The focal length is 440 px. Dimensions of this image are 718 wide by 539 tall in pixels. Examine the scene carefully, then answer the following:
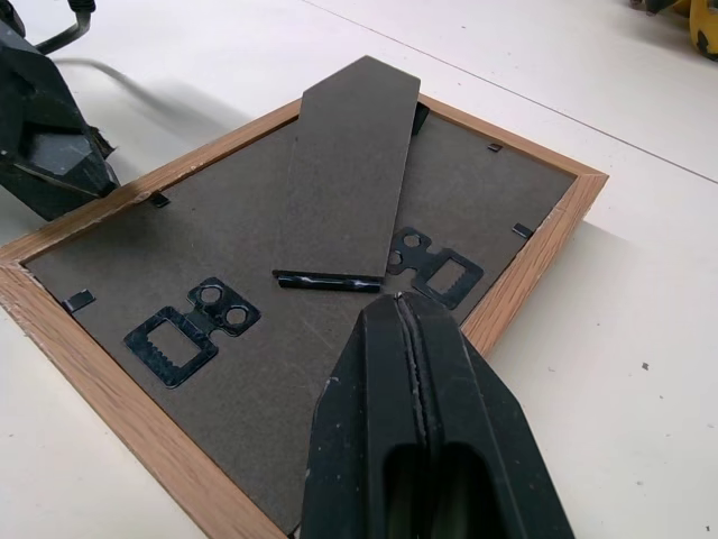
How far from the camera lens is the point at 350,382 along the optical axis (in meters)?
0.070

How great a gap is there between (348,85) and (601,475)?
16.4 centimetres

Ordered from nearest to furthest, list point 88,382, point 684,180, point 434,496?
point 434,496 < point 88,382 < point 684,180

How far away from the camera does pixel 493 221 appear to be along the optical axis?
0.512ft

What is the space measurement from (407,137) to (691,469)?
0.138 meters

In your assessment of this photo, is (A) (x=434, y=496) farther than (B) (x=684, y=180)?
No

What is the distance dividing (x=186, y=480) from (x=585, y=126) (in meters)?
0.246

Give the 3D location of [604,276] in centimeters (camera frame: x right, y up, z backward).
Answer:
(9.7, -0.3, -17.1)

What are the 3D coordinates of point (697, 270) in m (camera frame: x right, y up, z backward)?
(0.138, 0.000, -0.176)

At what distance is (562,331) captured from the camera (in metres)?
0.153

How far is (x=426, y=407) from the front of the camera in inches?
2.43

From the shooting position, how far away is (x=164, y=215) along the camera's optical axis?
0.146 m

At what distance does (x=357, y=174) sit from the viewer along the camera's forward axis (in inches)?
6.13

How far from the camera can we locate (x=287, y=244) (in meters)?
0.137

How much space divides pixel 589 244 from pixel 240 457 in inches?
6.22

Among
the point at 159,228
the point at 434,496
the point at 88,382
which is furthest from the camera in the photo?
the point at 159,228

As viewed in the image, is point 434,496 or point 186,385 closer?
point 434,496

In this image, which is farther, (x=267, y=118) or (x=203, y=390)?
(x=267, y=118)

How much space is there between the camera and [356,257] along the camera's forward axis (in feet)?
0.444

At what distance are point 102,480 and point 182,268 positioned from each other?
0.197 ft

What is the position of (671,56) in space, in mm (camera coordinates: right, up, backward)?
(217, 145, -299)

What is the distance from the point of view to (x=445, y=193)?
0.537 feet

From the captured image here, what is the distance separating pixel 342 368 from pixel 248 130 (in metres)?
0.130
